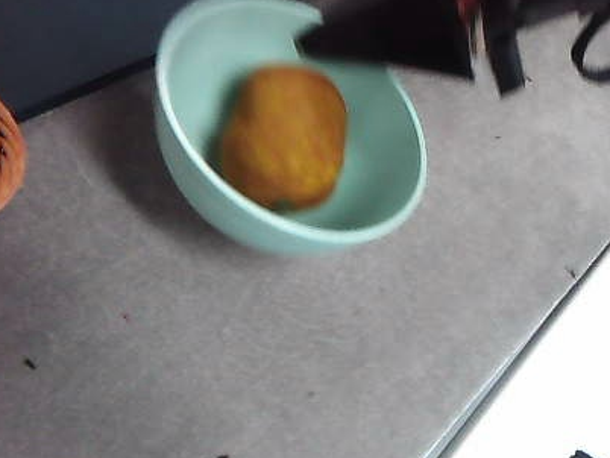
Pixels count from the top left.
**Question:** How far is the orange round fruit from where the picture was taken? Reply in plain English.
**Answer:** The depth of the orange round fruit is 0.324 metres.

